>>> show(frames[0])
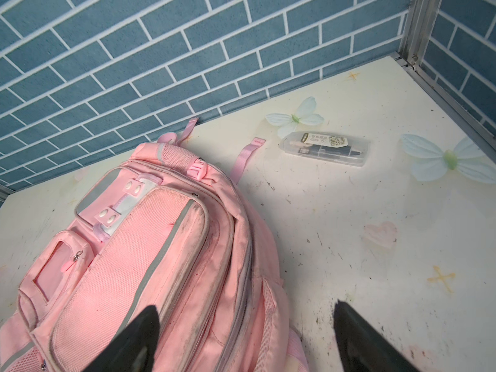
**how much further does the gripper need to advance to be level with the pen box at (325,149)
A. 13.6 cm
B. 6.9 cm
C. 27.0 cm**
C

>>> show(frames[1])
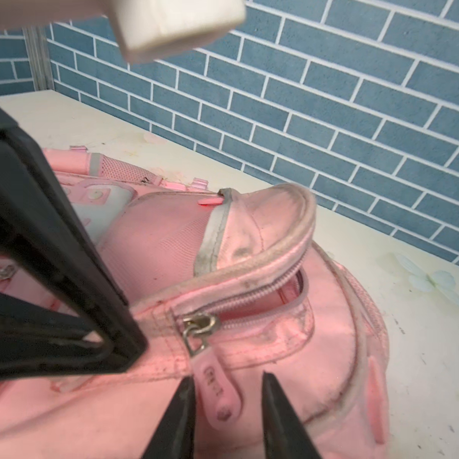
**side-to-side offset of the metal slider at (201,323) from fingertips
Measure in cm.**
left 0.8 cm

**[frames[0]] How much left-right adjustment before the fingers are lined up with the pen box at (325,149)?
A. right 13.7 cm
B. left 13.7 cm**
A

